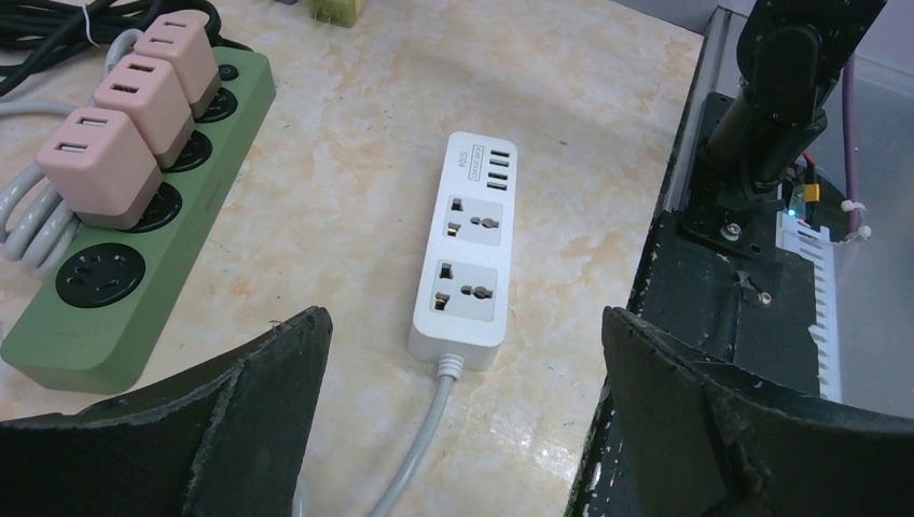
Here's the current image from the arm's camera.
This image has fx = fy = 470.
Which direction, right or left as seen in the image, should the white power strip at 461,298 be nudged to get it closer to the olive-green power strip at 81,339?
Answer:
Left
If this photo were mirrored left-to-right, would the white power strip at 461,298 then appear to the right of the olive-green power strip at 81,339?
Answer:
No
